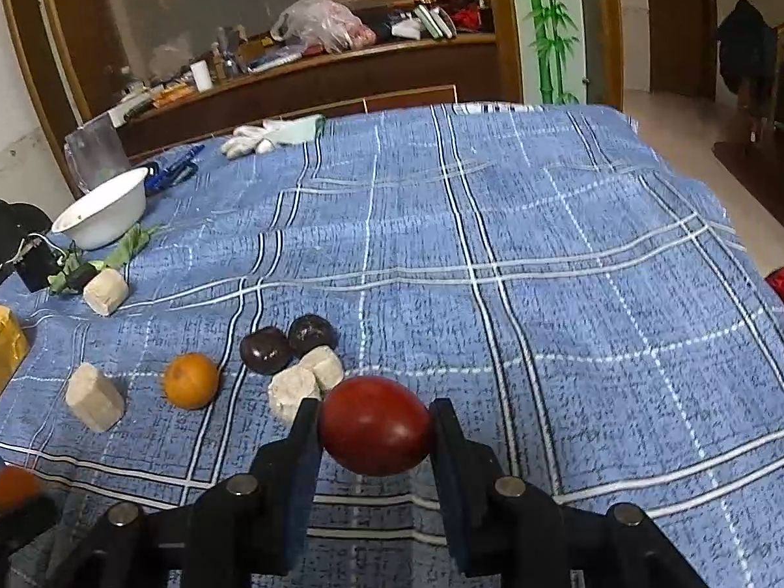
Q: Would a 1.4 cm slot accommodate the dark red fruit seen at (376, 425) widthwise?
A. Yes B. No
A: B.
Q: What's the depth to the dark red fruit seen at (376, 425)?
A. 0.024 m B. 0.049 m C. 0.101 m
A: C.
